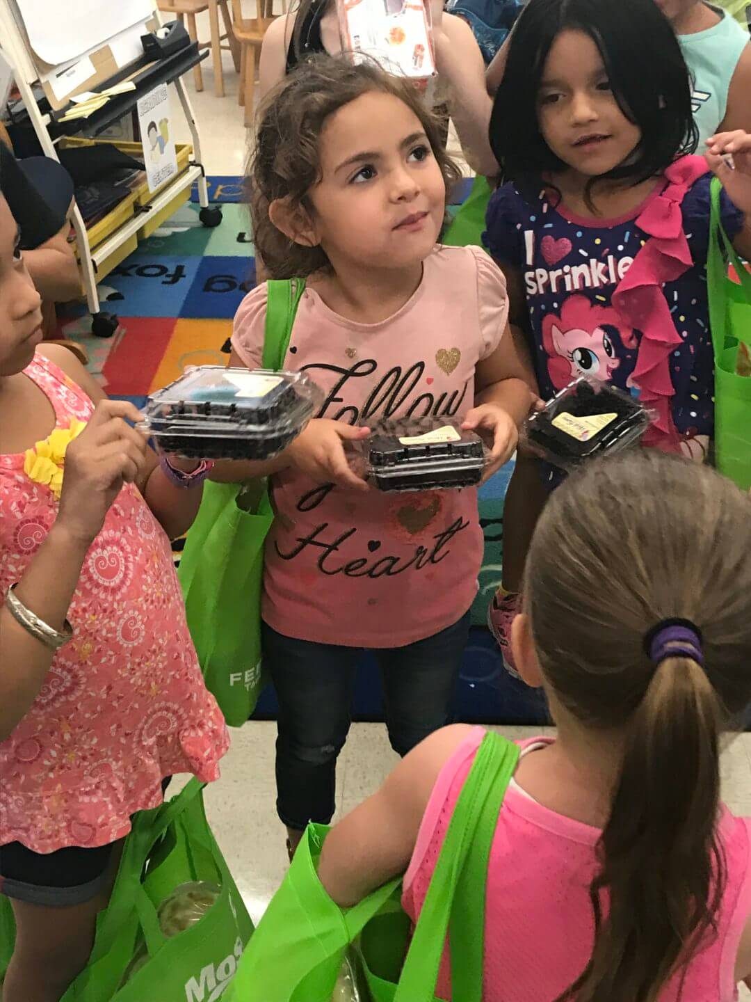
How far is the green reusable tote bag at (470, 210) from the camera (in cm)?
160.8
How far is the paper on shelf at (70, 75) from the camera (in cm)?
321.1
